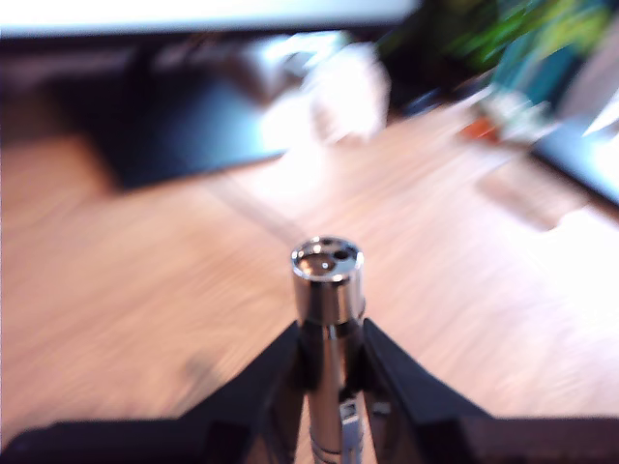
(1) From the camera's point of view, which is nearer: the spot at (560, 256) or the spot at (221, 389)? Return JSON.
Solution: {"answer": "spot at (221, 389)"}
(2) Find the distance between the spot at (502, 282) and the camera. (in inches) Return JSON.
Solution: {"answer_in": 14.2}
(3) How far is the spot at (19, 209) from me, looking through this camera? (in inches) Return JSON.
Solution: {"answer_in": 12.6}
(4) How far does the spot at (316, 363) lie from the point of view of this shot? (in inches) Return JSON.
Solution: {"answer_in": 4.2}
